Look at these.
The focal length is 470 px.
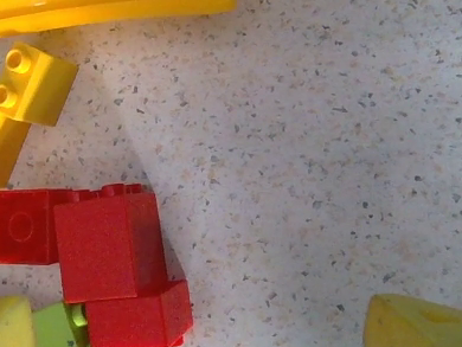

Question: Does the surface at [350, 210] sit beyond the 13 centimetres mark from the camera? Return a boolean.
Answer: true

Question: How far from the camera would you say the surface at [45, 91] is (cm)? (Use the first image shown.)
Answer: ~19.7 centimetres

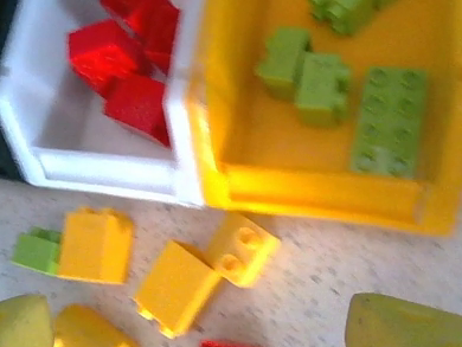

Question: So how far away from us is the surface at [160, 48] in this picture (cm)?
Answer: ~26.9 centimetres

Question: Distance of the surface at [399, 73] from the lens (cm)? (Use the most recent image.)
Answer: ~25.7 centimetres

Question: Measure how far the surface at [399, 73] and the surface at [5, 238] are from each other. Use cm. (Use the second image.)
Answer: ~27.9 centimetres

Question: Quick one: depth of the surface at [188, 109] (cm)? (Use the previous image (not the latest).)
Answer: ~20.0 centimetres

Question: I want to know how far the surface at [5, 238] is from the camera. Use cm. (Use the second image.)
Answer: ~32.1 centimetres

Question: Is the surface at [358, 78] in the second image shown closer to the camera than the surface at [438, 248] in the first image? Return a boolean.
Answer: false

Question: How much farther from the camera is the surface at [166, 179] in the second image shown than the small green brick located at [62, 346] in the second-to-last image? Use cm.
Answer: 7.5 centimetres

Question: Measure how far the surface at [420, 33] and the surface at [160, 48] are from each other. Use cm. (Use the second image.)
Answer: ~15.0 centimetres

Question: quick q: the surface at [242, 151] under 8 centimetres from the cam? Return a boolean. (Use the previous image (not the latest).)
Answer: false

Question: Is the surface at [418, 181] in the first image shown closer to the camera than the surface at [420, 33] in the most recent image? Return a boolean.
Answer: true

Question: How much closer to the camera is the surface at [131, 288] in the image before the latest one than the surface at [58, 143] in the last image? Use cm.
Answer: 12.6 centimetres

